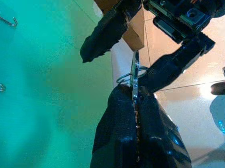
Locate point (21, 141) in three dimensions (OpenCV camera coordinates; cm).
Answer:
(-11.3, 7.2, 20.5)

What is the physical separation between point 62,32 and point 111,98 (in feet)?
0.926

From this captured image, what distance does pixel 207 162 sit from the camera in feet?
2.359

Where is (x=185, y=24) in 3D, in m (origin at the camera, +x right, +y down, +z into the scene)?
(0.057, -0.047, 0.124)

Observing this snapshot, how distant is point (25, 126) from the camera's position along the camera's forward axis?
8.44 inches

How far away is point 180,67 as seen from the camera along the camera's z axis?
0.125 m

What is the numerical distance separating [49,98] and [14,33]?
0.344 ft

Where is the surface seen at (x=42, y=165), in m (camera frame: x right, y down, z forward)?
(-0.096, 0.112, 0.224)

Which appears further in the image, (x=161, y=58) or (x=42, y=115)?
(x=42, y=115)

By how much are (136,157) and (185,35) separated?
0.362 feet

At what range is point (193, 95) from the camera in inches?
32.58

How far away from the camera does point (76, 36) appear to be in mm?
361

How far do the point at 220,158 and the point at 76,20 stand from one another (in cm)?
80.8

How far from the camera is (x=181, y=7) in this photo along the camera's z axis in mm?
112

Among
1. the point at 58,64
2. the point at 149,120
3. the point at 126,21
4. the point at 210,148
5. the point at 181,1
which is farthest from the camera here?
the point at 210,148

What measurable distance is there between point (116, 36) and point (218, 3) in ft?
0.293

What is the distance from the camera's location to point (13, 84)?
8.28 inches

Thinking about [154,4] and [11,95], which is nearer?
[154,4]

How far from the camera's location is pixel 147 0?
0.136 metres

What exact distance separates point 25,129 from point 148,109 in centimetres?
19.8

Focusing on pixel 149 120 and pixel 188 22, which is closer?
pixel 149 120

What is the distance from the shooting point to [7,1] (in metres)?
0.227

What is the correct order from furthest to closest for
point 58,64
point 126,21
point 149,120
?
point 58,64
point 126,21
point 149,120
